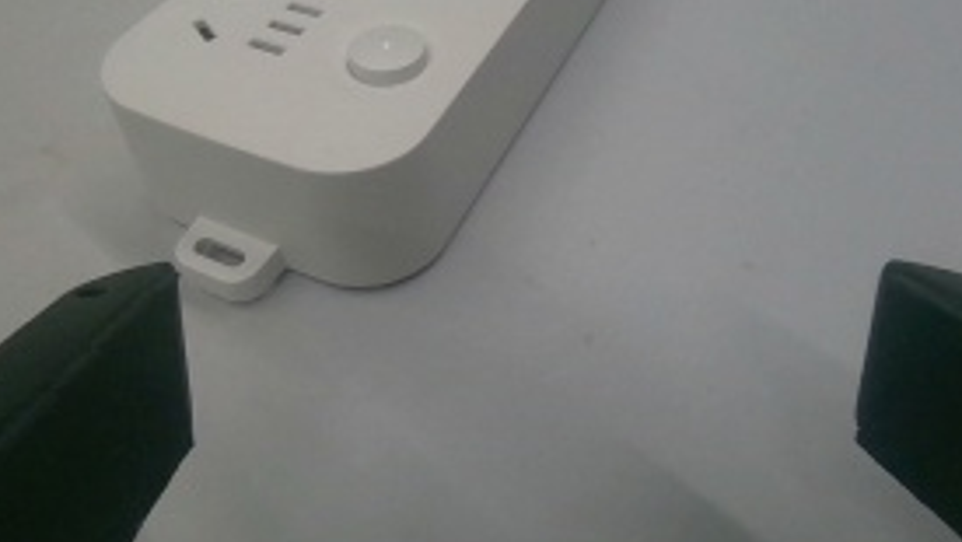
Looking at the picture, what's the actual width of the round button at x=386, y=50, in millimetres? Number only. 14
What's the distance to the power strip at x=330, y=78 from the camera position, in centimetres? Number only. 13.5
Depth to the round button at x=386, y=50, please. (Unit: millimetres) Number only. 136
